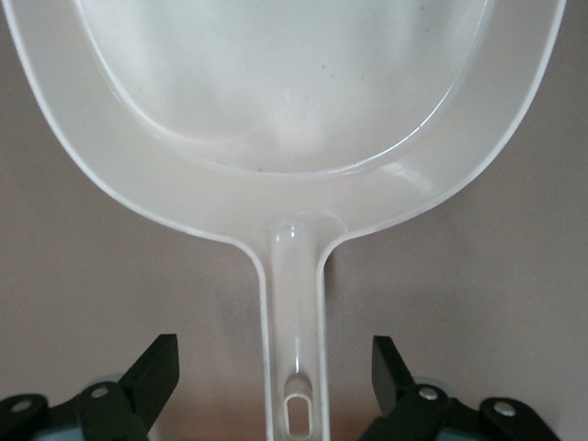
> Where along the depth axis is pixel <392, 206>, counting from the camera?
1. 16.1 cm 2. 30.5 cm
1.
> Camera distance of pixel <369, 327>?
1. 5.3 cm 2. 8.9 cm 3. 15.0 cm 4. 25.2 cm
4.
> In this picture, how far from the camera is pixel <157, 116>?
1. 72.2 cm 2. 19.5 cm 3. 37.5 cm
2.
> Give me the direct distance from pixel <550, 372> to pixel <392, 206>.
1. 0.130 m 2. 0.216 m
2.
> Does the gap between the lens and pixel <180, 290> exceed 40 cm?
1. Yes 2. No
2.
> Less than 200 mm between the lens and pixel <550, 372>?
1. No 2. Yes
1.
